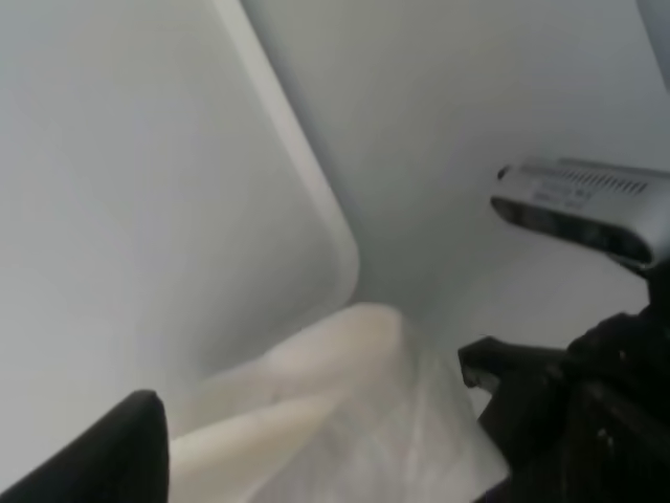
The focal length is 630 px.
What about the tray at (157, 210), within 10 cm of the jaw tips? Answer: no
